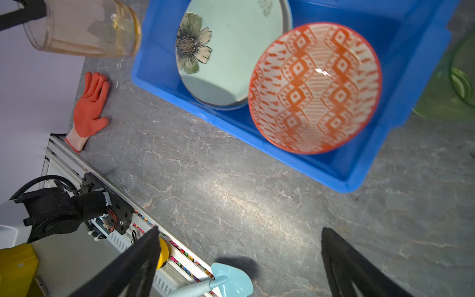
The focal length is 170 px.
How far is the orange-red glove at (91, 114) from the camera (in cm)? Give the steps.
Physical span ≈ 21.8 cm
Edges: (81, 150), (103, 74)
Span in the image = √((103 - 81)² + (150 - 74)²) = 79 px
Distance from the camera = focal length × physical span / span in the image = 170 × 21.8 / 79 = 46.9 cm
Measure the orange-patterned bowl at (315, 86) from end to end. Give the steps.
Physical span ≈ 11.5 cm
Edges: (272, 43), (358, 132)
Span in the image = √((358 - 272)² + (132 - 43)²) = 124 px
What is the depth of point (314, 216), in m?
0.27
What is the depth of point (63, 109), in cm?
53.6
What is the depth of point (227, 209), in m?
0.33
